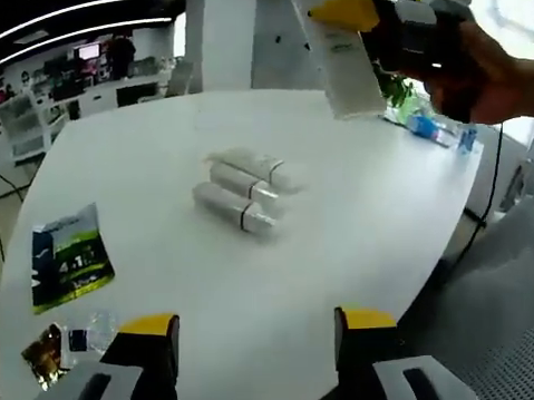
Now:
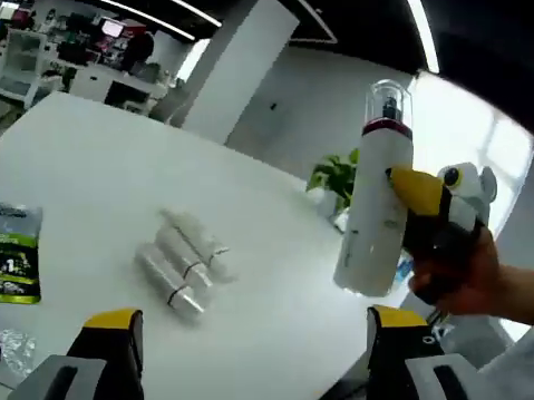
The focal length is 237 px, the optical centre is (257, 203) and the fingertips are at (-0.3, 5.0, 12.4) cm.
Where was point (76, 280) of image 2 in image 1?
[143, 243]
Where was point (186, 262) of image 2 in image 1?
[246, 185]
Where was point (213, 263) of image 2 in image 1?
[274, 178]
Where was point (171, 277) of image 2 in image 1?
[234, 202]
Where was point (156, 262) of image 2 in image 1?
[215, 194]
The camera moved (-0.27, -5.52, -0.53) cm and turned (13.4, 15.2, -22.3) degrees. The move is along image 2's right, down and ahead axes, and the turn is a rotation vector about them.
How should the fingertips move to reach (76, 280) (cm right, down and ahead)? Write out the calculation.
Same point in image 1: (143, 243)
Lens distortion: too large to triangulate
Depth by eye ≈ 19.8 cm
Right of the camera ≈ -20.3 cm
Down from the camera ≈ 8.6 cm
From the fingertips = (right, down, depth) - fingertips = (-20.3, 8.6, 19.8) - (-0.3, 5.0, 12.4) = (-20.0, 3.6, 7.4) cm
If I closed now, would that point be between the fingertips? no
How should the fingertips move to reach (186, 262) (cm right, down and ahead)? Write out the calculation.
Same point in image 1: (246, 185)
Lens distortion: too large to triangulate
Depth by eye ≈ 30.8 cm
Right of the camera ≈ -9.7 cm
Down from the camera ≈ 8.0 cm
From the fingertips = (right, down, depth) - fingertips = (-9.7, 8.0, 30.8) - (-0.3, 5.0, 12.4) = (-9.4, 3.0, 18.4) cm
If I closed now, would that point be between the fingertips? no
